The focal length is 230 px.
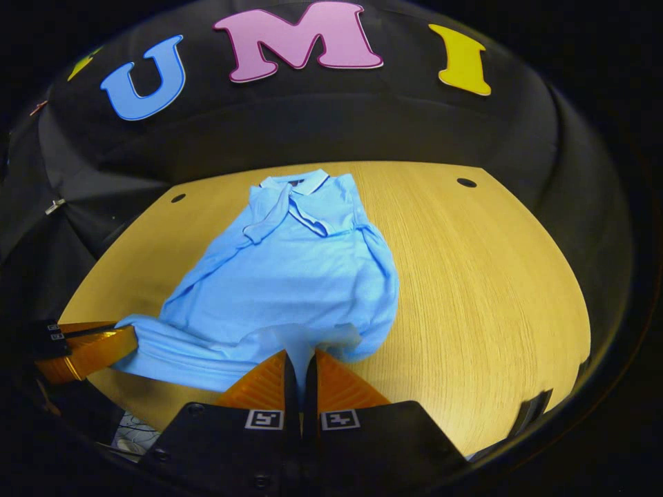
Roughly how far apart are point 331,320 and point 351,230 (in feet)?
0.553

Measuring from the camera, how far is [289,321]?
238 millimetres

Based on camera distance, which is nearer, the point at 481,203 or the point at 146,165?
the point at 481,203

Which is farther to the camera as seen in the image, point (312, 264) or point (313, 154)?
point (313, 154)

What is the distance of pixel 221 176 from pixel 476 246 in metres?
0.732

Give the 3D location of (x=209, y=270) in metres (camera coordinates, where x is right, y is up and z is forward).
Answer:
(-0.183, -0.037, 0.296)

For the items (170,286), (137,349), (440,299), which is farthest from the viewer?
(170,286)

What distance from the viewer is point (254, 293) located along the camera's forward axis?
0.270m

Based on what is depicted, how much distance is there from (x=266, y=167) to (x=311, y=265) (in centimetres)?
47.5

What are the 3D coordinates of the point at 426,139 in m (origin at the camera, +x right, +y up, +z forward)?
(0.275, 0.341, 0.503)

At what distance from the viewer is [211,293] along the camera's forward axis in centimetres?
26.9

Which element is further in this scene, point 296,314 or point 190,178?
point 190,178

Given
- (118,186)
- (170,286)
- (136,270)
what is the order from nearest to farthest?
(170,286)
(136,270)
(118,186)

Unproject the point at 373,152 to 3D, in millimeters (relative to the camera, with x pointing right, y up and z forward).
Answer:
(126, 307, 564)

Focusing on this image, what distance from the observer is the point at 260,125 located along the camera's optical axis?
47.7 cm

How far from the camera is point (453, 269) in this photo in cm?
27.5

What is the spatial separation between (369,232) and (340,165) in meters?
0.349

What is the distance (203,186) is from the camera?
1.942ft

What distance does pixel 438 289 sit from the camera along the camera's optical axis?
0.833 feet

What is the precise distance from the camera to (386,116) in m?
0.454

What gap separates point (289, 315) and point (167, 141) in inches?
26.81

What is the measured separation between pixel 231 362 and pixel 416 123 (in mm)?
651

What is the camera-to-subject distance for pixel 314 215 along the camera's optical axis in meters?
0.383
